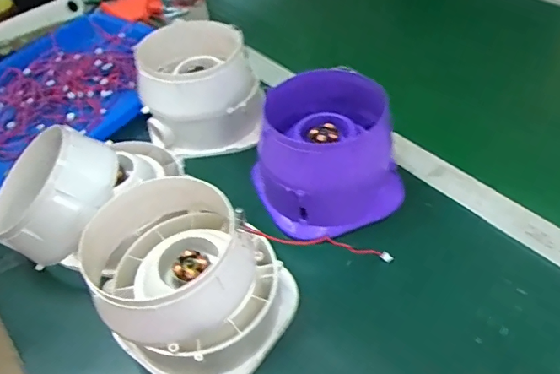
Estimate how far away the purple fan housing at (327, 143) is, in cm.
45.3
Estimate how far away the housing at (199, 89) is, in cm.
54.2
